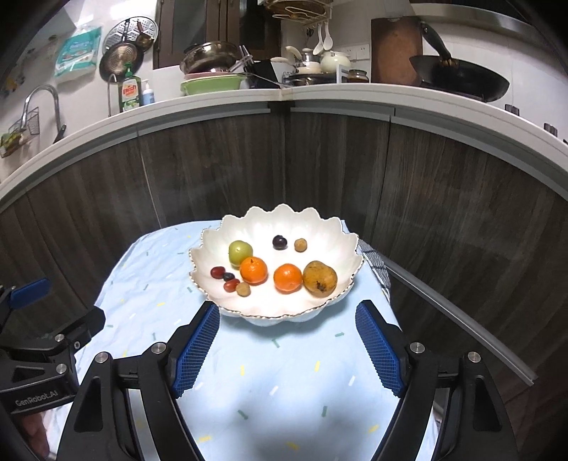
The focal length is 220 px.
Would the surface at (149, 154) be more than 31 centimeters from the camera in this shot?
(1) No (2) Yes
2
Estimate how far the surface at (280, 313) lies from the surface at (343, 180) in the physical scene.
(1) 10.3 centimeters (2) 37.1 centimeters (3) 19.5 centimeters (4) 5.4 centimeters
2
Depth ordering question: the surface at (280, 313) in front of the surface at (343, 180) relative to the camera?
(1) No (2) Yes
2
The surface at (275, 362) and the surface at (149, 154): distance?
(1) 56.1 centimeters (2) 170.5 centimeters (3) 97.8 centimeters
1
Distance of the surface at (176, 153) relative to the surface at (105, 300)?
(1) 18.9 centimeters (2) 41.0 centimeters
2
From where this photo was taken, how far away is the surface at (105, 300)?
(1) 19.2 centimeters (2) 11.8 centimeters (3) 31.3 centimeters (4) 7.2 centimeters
3
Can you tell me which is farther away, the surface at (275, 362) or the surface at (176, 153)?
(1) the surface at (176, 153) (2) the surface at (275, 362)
1
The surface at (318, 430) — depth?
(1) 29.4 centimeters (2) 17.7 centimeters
2
